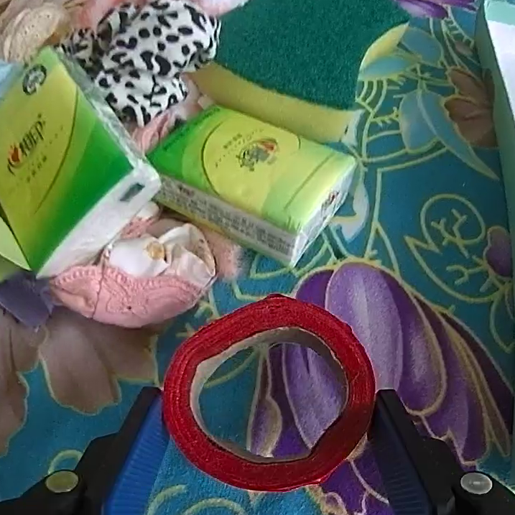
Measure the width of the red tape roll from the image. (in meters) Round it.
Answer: Just about 0.05 meters.
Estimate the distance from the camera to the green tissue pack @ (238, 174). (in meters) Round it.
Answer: Approximately 0.14 meters.
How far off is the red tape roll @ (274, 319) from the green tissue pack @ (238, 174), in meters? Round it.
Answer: Roughly 0.05 meters.
